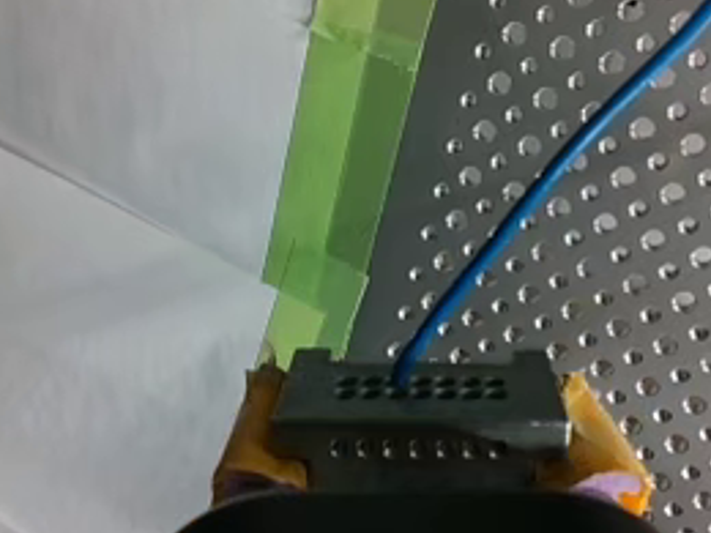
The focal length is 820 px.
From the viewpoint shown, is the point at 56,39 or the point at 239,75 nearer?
the point at 239,75

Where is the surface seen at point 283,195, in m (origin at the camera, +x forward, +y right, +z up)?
(0.384, -0.033, 0.033)

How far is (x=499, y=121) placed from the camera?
33.8 cm

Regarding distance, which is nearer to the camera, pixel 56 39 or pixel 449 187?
pixel 449 187

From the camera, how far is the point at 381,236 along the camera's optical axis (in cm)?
37.1

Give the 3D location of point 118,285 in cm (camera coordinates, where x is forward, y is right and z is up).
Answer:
(43.9, -12.3, -1.0)

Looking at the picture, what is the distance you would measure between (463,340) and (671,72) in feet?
0.466

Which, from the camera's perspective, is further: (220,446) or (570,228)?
(220,446)

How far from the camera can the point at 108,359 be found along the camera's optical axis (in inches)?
18.02

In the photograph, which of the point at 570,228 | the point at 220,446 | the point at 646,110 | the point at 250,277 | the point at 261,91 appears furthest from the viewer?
the point at 220,446

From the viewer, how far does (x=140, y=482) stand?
47.1 centimetres

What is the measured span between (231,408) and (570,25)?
0.249 m

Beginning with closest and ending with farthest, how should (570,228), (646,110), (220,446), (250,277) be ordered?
(646,110), (570,228), (250,277), (220,446)

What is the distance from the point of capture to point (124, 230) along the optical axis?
42.7 centimetres

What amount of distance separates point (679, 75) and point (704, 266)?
76 millimetres

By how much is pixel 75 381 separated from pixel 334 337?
0.171 meters

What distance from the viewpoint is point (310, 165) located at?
37.5 centimetres

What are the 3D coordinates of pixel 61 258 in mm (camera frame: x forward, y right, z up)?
(450, -156, 4)

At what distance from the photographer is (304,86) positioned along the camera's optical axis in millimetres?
365

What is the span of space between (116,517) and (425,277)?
0.821ft

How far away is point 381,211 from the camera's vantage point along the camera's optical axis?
1.206 ft

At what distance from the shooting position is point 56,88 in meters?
0.422

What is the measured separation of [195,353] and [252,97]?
0.138 metres
